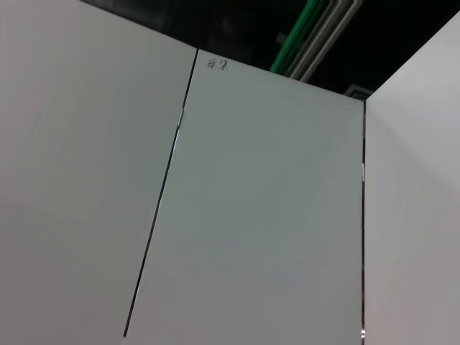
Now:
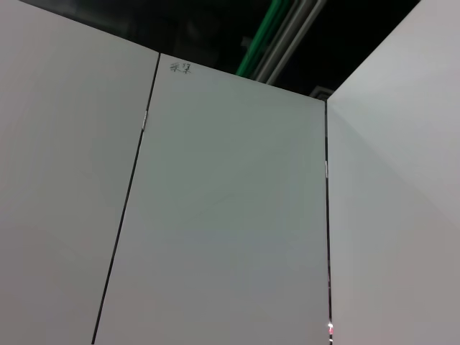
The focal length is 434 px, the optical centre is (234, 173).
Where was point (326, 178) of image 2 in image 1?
[363, 181]
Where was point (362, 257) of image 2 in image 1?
[399, 265]
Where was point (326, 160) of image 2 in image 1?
[363, 163]
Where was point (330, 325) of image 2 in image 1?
[362, 331]
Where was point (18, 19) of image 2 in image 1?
[60, 13]
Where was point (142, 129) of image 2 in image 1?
[178, 126]
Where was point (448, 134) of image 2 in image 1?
out of view
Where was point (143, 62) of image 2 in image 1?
[180, 58]
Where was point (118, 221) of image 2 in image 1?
[152, 217]
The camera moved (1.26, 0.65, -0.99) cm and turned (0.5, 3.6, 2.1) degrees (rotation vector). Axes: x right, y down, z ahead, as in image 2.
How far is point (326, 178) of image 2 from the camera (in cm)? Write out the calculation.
Match in image 1: (363, 181)
Lens distortion: small
With the camera's turn undone = (363, 181) rotated by (-0.5, -3.6, -2.1) degrees = (334, 180)
Disparity in x = 334 - 326 = 8 px, too small to triangulate
Depth by eye ≈ 94.8 cm
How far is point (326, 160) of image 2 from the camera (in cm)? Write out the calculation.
Match in image 1: (363, 163)
Lens distortion: small
With the camera's turn undone = (363, 163) rotated by (-0.5, -3.6, -2.1) degrees = (333, 163)
Disparity in x = 333 - 326 = 7 px, too small to triangulate
Depth by eye ≈ 96.8 cm
